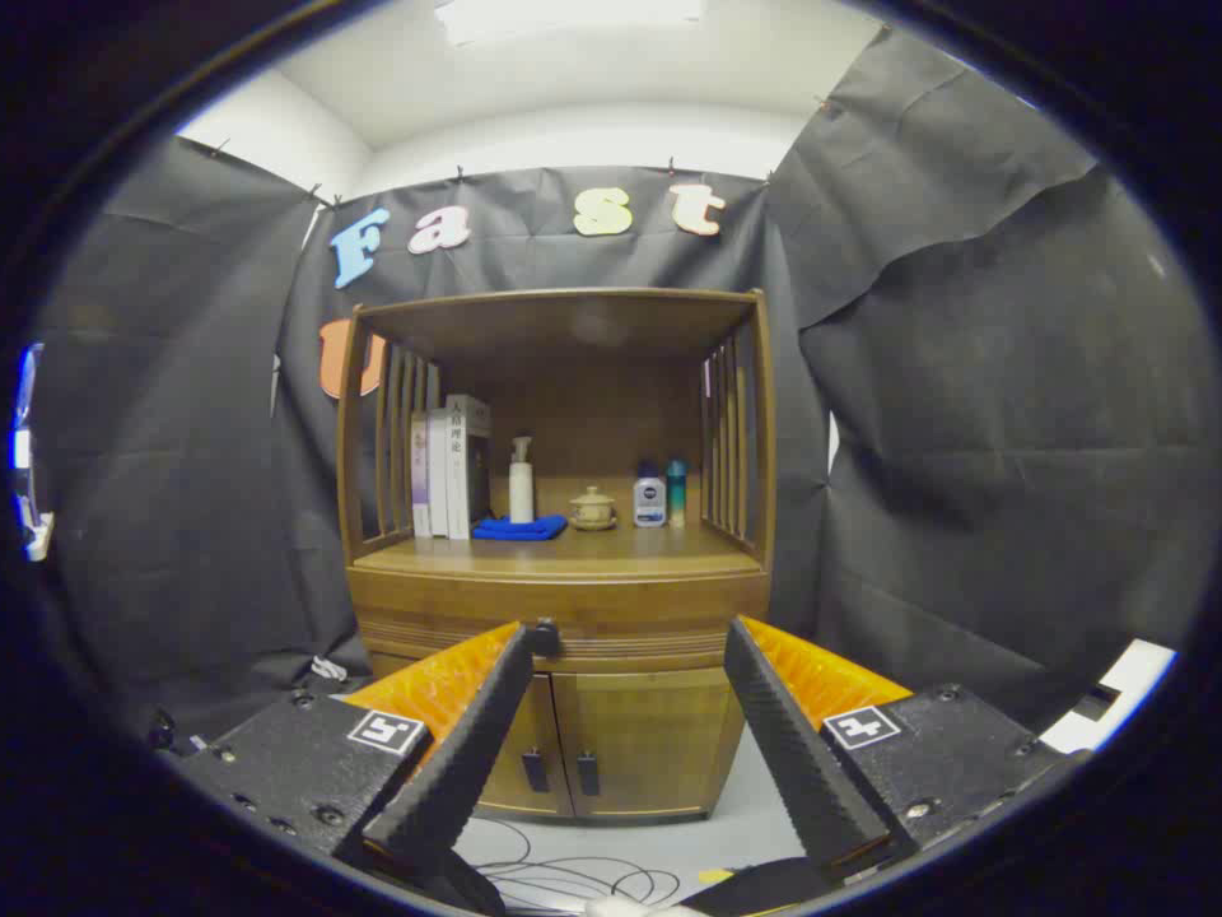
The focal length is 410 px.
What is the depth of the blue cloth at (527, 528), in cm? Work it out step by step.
True size ~ 16.4 cm
Endpoints: (473, 532), (565, 526)
Apparent size = sqrt((565 - 473)**2 + (532 - 526)**2) = 92 px
Depth = focal length * true size / apparent size = 410 * 16.4 / 92 = 73.1 cm
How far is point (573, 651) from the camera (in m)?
0.467
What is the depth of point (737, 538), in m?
0.596
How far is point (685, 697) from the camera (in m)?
0.476
